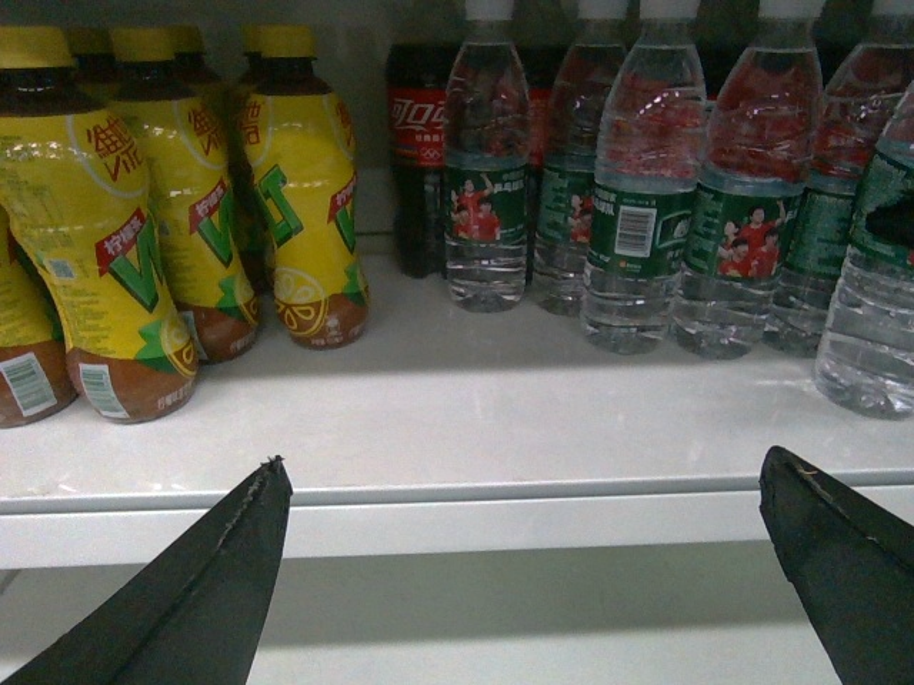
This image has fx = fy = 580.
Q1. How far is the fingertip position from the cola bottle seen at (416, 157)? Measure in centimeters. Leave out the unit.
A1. 40.4

